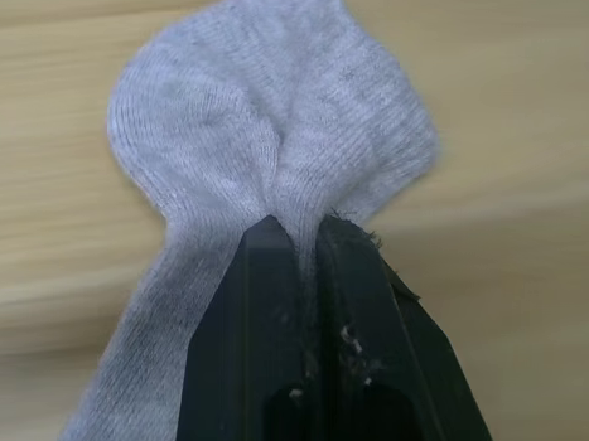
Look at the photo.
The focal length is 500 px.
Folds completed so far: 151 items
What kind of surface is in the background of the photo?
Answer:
It is a light brown surface that looks like wood grain.
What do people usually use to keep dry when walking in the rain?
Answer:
An umbrella or a raincoat
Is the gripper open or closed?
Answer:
The gripper is closed, pinching the fabric between its fingers.
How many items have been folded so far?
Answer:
151 items
If you stretched a string from the spot at pixel (23, 58) straight to the light grey sock at pixel (271, 137), how long would it be?
Answer:
It comes to 2.5 in.
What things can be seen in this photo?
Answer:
A grey knitted fabric item, black gripper fingers and a wood-look surface.
